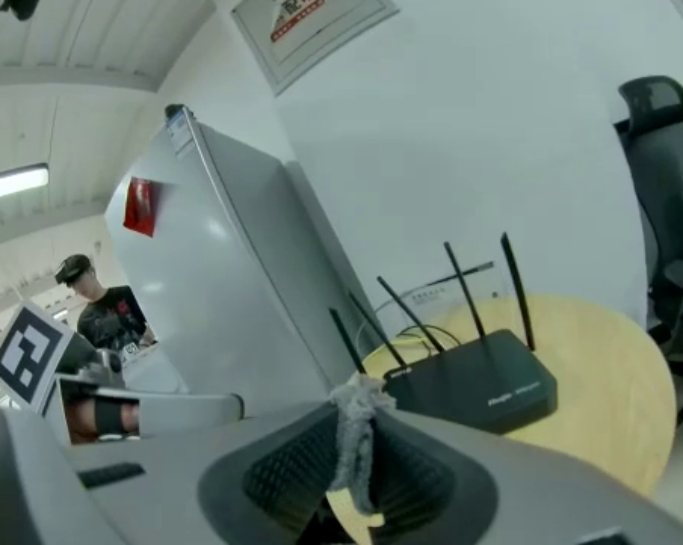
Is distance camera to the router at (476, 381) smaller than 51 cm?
Yep
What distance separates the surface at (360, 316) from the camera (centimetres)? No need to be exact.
108 cm
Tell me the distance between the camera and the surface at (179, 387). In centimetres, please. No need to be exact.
74 cm
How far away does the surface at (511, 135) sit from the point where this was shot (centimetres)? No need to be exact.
47 cm
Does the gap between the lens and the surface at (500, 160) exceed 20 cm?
Yep
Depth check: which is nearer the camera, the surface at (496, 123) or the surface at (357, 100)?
The surface at (496, 123)
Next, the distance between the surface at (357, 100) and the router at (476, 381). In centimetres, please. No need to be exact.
77 cm
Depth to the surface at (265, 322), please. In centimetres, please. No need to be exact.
52 cm
